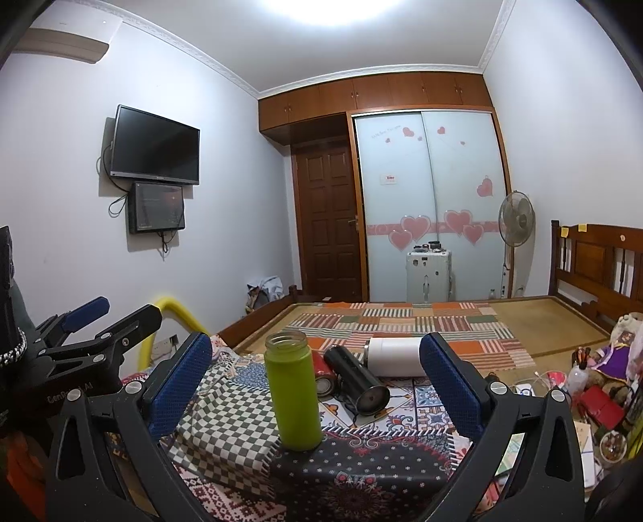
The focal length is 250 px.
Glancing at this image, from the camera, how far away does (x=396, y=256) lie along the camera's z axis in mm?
2239

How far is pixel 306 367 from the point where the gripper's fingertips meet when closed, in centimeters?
17.6

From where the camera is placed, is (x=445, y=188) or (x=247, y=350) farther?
(x=445, y=188)

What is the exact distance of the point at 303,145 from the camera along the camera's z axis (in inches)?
115.68

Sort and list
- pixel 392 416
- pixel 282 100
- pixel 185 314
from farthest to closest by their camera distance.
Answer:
1. pixel 282 100
2. pixel 185 314
3. pixel 392 416

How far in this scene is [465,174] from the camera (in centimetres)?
186.7

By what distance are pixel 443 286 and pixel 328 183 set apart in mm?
1839

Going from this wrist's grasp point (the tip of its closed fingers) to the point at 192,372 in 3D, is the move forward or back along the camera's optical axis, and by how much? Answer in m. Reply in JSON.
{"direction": "back", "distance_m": 0.043}

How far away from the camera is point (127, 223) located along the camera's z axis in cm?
107.3

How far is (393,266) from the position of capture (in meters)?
2.27

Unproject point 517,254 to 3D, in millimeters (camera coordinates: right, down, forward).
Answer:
(1785, -105, 1638)

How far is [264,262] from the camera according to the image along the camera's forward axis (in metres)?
2.55

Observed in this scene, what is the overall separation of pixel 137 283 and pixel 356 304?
52.75 inches

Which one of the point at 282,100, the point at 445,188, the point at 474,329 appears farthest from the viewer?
the point at 282,100

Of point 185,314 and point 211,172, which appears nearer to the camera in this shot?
point 185,314

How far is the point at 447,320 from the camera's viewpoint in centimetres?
112.5

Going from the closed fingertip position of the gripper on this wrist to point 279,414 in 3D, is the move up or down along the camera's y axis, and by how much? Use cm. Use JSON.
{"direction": "down", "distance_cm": 16.1}

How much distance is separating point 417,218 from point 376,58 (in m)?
1.64

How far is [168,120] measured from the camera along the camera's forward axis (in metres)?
1.19

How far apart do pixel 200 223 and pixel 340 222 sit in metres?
1.73

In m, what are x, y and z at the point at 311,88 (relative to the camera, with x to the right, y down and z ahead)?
(-0.026, -1.893, 2.151)

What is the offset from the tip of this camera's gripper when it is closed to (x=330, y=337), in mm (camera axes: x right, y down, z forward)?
(75, 293, 997)

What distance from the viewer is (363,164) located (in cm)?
219.6

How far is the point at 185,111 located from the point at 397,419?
2.06 meters

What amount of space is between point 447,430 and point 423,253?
1.72 metres

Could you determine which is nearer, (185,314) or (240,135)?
(185,314)

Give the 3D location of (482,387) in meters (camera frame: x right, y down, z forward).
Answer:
(0.060, 0.043, 0.065)
